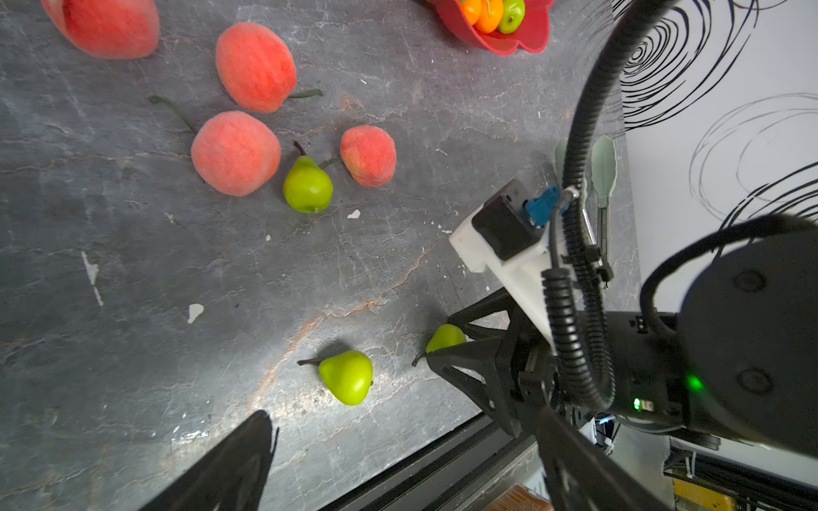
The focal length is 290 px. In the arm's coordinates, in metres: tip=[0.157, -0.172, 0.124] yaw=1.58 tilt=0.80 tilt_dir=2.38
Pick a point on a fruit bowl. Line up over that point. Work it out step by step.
Fruit bowl: at (529, 36)
Going straight down, the gripper lands at: (297, 352)
Error right in the picture ≈ 0.228 m
Error up in the picture ≈ 0.296 m
Picture right, in the arm's axes = (cos(yaw), sin(yaw)) = (cos(1.58), sin(1.58)) = (-0.009, 1.000)
Picture up, in the arm's axes = (-sin(yaw), cos(yaw)) = (-1.000, -0.009)
Move = error right * picture right + error up * picture up = 0.228 * (-0.009, 1.000) + 0.296 * (-1.000, -0.009) = (-0.298, 0.225) m
New position = tip + move = (0.157, -0.172) + (-0.298, 0.225) = (-0.141, 0.053) m
Length of the move = sqrt((-0.298)^2 + 0.225^2) = 0.373 m
Lined up to begin with (within 0.02 m)? 0.373 >= 0.02, so no
